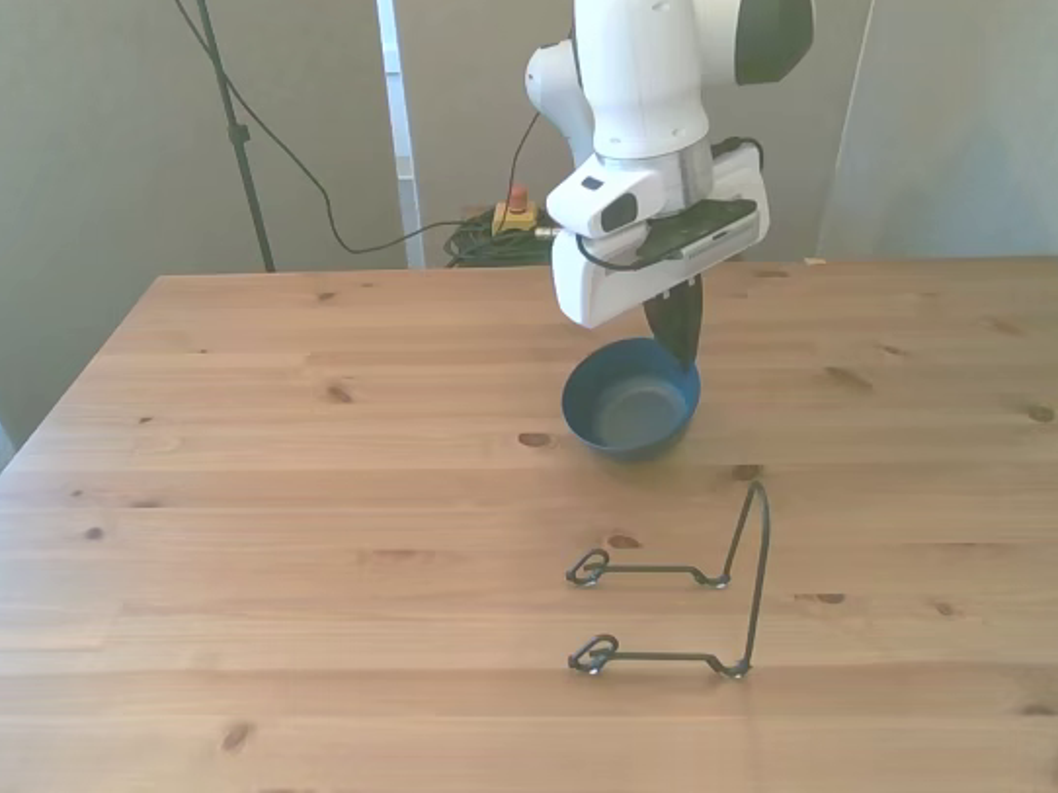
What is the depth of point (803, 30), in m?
0.565
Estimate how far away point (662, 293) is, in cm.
63.5
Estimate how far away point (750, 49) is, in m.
0.570
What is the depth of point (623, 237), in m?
0.573
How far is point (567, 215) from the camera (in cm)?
56.9
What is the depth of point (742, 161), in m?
0.621
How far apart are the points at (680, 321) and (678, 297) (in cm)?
2.1
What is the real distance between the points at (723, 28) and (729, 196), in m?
0.130
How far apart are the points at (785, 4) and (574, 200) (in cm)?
20.4
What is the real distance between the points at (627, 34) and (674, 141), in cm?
8.3
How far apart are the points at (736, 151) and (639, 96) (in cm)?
14.1
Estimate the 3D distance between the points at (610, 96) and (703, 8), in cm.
11.2
